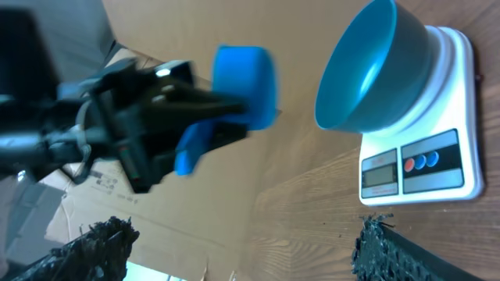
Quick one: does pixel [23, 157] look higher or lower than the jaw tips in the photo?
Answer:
higher
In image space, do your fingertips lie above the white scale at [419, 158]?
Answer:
no
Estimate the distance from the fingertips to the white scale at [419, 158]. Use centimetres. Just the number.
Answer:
23.7
